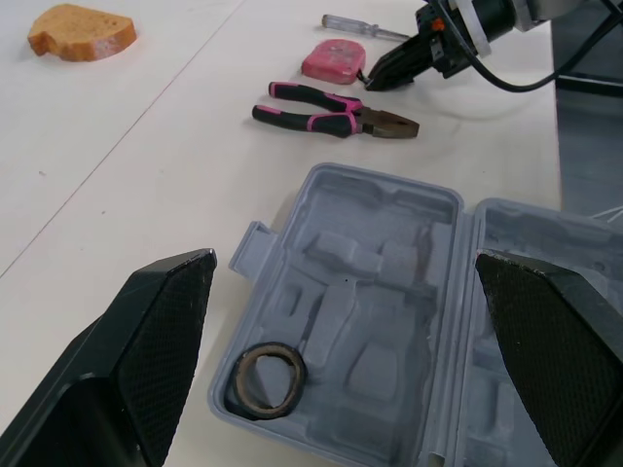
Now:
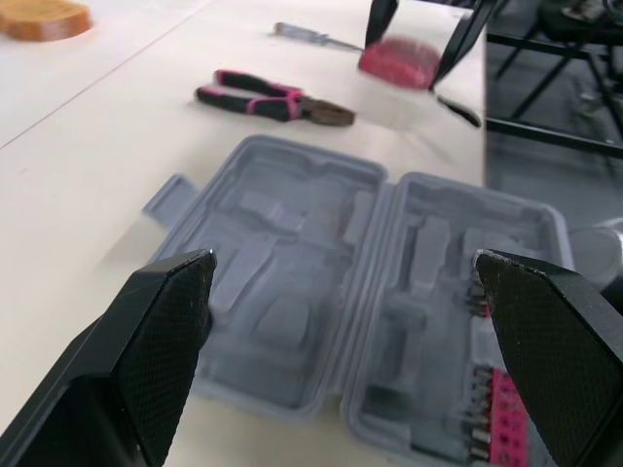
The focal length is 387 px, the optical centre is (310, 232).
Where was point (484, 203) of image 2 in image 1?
[567, 230]
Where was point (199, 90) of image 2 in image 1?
[256, 109]
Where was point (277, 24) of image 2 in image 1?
[324, 17]
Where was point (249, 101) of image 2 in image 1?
[308, 118]
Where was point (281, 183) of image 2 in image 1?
[353, 214]
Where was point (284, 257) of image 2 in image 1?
[367, 301]
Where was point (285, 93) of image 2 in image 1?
[344, 106]
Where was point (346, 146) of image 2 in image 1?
[413, 164]
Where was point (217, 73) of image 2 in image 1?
[272, 86]
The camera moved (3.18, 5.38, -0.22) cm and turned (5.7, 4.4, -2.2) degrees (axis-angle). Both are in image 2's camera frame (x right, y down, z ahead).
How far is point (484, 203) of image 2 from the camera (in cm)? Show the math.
In image 1: (567, 230)
Lens distortion: small
Corrected for the turn = (567, 230) rotated by (-5.7, -4.4, 2.2) degrees = (527, 277)
Disparity in y = 277 - 203 = 74 px
Pixels from centre = 277 - 232 = 45 px
Depth = (focal length × move down - pixels from centre × move ahead) / disparity = (387 × 5.38 - 45 × (-0.22)) / 74 = (2082.06 - (-9.9)) / 74 = 2091.96 / 74 = 28.3 cm
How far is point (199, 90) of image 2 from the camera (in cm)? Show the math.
In image 1: (256, 109)
Lens distortion: small
Corrected for the turn = (256, 109) rotated by (-5.7, -4.4, 2.2) degrees = (231, 146)
Disparity in y = 146 - 90 = 56 px
Pixels from centre = 146 - 232 = -86 px
Depth = (focal length × move down - pixels from centre × move ahead) / disparity = (387 × 5.38 - (-86) × (-0.22)) / 56 = (2082.06 - 18.92) / 56 = 2063.14 / 56 = 36.8 cm
